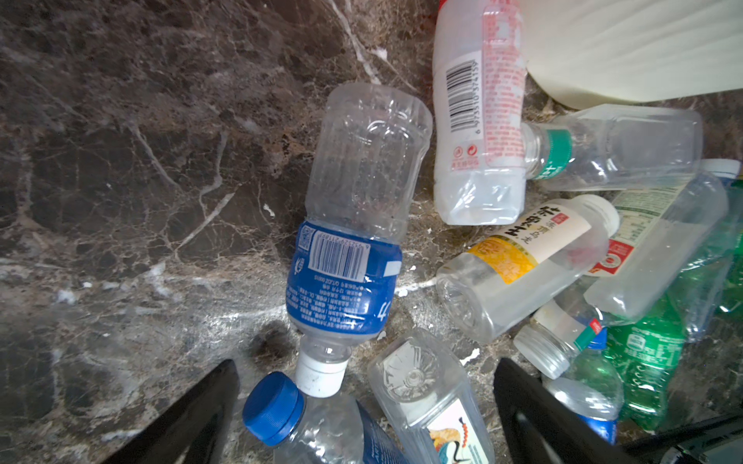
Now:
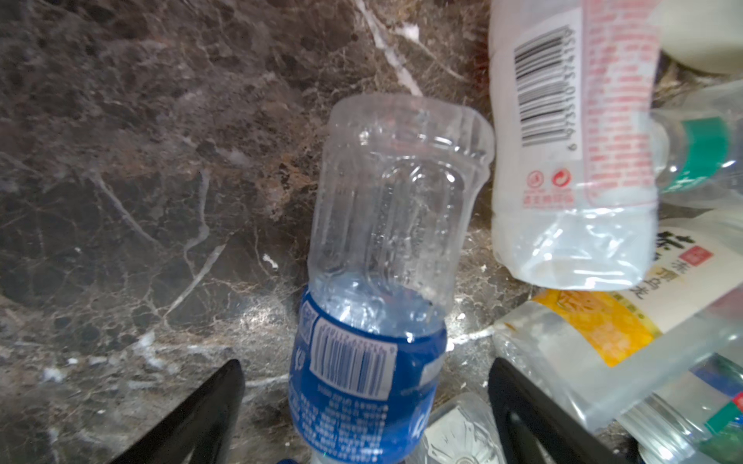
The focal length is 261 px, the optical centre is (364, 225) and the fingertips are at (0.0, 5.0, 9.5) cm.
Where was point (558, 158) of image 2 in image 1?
[470, 138]
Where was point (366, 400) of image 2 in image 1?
[349, 282]
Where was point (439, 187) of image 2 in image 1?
[399, 142]
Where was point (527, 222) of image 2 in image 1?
[454, 180]
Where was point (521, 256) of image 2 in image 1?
[451, 203]
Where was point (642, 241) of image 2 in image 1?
[517, 191]
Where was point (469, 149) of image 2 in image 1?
[417, 122]
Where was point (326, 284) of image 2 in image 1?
[322, 208]
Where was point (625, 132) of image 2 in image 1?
[506, 124]
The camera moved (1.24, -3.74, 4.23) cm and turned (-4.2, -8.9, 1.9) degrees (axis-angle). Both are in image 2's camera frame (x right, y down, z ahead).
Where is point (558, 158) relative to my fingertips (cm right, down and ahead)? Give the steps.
Same point in image 1: (470, 138)
Lens distortion: small, but non-square pixels can throw off triangulation
Estimated depth ≈ 9.2 cm
Right of the camera ≈ 6.9 cm
Down from the camera ≈ -2.2 cm
From the fingertips = (right, down, depth) − fingertips = (6.9, -2.2, 9.2) − (0.0, 5.0, 9.5) = (6.9, -7.2, -0.3) cm
Would closing now pinch that exact spot? no
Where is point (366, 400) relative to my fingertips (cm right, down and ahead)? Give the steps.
Same point in image 1: (349, 282)
Lens distortion: small
Without the rotation = (349, 282) rotated by (4.2, 8.9, -1.9) degrees = (391, 262)
Shift in y = 262 − 400 = -138 px
Pixels from centre = 262 − 225 = 37 px
Depth = (focal length × move down − pixels from centre × move ahead) ÷ shift = (261 × (-3.74) − 37 × 4.23) ÷ (-138) = (-976.14 − 156.51) ÷ (-138) = -1132.65 ÷ (-138) = 8.2 cm
Right of the camera ≈ 0.0 cm
Down from the camera ≈ 5.2 cm
From the fingertips = (right, down, depth) − fingertips = (0.0, 5.2, 8.2) − (0.0, 5.0, 9.5) = (0.0, 0.2, -1.3) cm
Would closing now pinch that exact spot? yes
